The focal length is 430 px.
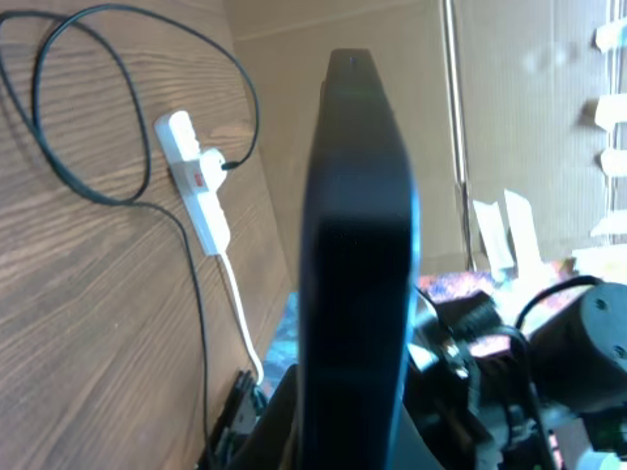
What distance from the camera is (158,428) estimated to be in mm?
461

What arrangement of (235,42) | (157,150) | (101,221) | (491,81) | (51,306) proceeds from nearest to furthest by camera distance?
1. (51,306)
2. (101,221)
3. (157,150)
4. (491,81)
5. (235,42)

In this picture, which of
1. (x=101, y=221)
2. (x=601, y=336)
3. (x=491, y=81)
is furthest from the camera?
(x=491, y=81)

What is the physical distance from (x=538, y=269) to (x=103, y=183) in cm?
91.2

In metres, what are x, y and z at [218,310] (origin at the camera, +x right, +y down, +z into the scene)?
(-0.144, 0.114, 0.648)

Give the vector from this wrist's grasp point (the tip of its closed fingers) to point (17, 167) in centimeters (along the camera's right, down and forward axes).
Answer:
(-23.3, -8.7, 23.9)

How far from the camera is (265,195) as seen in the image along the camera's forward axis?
97.2cm

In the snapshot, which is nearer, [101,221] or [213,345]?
[101,221]

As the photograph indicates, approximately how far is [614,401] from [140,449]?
414 mm

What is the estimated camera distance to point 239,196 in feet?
2.657

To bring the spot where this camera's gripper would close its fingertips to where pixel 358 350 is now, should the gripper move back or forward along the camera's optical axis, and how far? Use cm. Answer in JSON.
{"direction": "back", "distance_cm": 4.4}

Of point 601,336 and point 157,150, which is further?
point 157,150

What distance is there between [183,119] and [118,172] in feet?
0.474

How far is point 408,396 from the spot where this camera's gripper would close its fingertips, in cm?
17.3

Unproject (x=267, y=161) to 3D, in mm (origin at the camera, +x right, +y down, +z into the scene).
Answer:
(-107, -170, 982)

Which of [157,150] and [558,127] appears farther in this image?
[558,127]

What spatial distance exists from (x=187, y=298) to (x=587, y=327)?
464mm

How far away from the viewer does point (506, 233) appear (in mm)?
942

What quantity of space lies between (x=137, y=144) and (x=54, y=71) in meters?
0.125

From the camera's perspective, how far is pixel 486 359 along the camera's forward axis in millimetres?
277

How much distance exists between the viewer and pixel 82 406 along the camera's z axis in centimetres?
36.5

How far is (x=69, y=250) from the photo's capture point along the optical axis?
1.229 feet

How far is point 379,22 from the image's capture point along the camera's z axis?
33.39 inches

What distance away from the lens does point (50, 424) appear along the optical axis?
331 millimetres

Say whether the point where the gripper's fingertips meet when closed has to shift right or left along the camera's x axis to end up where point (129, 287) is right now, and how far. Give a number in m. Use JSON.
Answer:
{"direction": "left", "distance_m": 0.194}

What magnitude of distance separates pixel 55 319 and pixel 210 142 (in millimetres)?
419

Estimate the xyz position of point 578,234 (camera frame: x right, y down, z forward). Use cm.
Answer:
(58.3, -0.1, 92.1)
